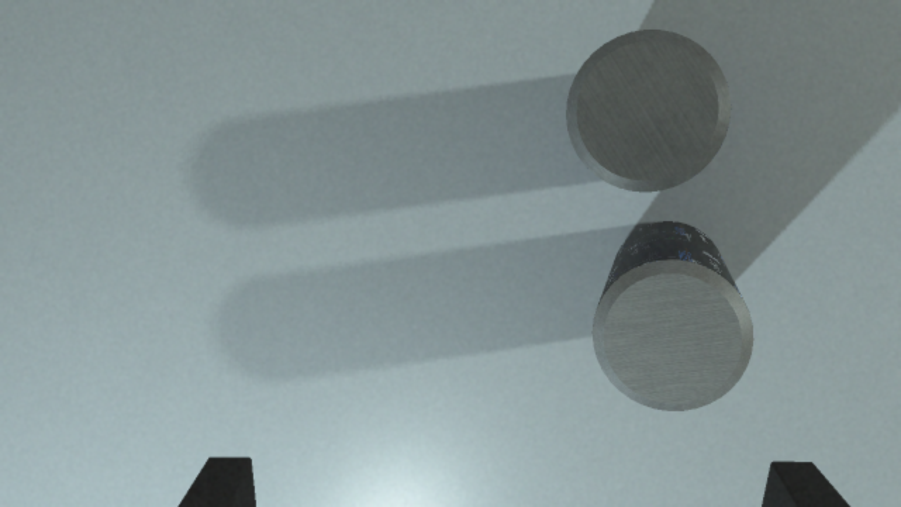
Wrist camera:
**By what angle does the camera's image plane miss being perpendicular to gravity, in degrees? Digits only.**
17

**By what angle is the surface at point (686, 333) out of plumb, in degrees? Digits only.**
90

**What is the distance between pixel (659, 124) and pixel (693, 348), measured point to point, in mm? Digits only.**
75

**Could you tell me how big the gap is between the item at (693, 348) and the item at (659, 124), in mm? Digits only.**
23

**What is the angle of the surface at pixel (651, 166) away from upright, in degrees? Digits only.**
90

